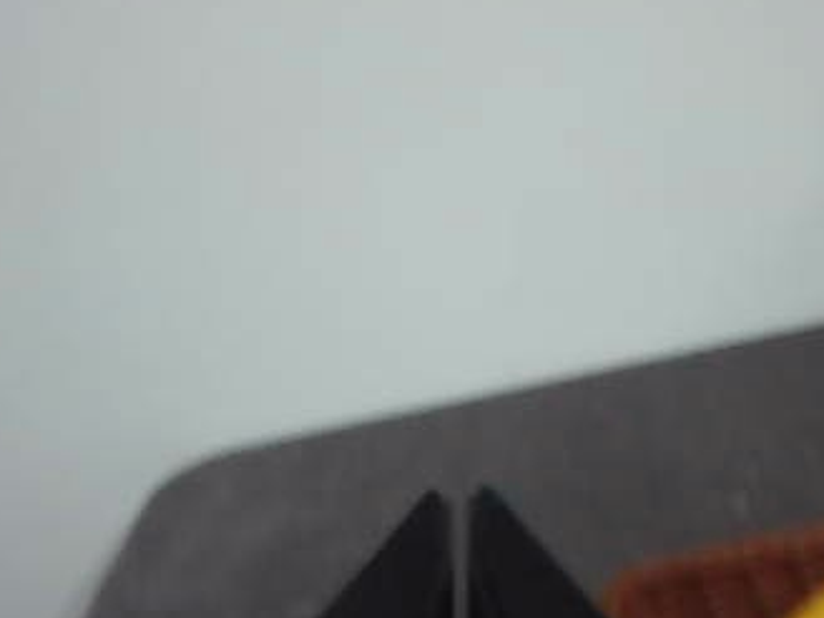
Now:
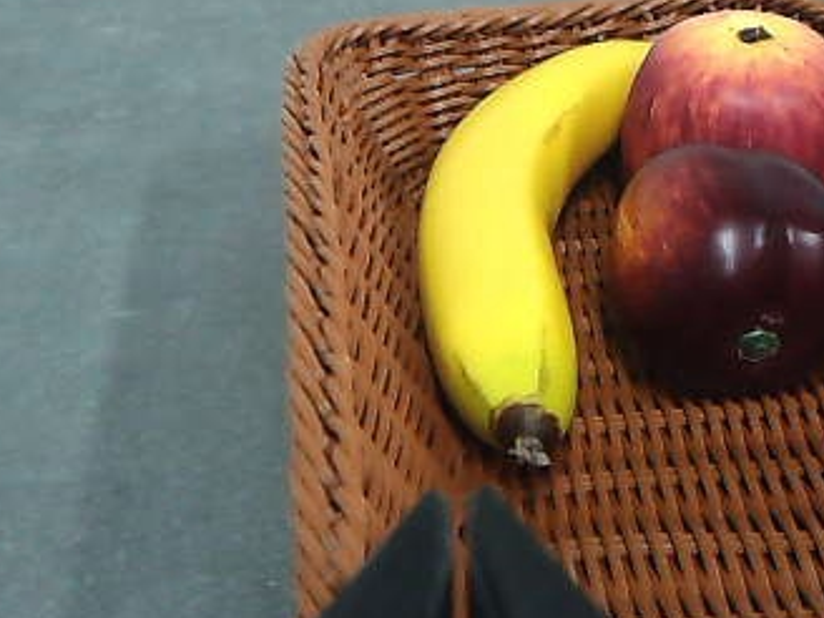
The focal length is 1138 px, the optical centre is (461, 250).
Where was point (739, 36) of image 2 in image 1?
out of view
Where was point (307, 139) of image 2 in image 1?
out of view
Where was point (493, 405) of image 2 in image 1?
out of view
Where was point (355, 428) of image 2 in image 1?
out of view
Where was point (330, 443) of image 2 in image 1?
out of view
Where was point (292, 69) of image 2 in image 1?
out of view
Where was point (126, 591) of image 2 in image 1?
out of view
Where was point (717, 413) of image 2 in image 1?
out of view
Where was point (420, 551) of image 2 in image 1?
on the gripper
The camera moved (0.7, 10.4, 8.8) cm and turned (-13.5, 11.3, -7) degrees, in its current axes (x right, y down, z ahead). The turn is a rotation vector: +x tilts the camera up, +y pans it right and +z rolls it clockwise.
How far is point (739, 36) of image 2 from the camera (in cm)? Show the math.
Same point in image 1: out of view, so can't triangulate
Estimated depth ≈ 35.4 cm
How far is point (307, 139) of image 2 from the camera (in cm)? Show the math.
Same point in image 1: out of view, so can't triangulate
Estimated depth ≈ 34.0 cm
